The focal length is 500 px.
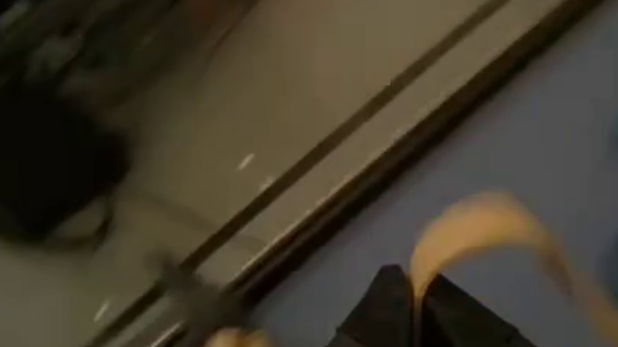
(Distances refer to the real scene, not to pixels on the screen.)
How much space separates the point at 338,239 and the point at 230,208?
1444 millimetres

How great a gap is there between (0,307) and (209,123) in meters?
1.119

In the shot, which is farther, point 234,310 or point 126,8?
point 126,8

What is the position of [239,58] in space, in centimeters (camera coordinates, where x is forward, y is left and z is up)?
(238.7, 31.0, 52.4)

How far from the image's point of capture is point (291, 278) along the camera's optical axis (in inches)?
15.69

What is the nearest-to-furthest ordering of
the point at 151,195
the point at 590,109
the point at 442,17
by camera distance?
1. the point at 590,109
2. the point at 442,17
3. the point at 151,195

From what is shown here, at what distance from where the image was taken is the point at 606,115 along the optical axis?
346mm

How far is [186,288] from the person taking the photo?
404mm

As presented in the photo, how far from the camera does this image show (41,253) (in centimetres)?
220.5

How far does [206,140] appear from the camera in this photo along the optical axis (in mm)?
2126

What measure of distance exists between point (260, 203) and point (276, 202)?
67 millimetres

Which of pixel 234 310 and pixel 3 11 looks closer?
pixel 234 310

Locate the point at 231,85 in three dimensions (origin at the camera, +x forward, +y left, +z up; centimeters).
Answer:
(227.5, 32.9, 37.8)

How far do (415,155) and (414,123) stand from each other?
0.028 meters

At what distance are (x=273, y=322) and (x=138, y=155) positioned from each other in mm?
2057

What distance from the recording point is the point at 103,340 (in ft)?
5.695

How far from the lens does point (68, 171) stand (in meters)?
2.124

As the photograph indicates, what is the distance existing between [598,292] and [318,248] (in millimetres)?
206

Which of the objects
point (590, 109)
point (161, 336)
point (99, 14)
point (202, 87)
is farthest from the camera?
point (99, 14)

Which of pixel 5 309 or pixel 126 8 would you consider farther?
pixel 126 8

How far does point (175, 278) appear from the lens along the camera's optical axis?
0.413 metres

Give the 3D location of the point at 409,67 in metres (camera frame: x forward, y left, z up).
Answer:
(1.793, -0.363, 0.378)

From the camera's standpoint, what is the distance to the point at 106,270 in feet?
6.395
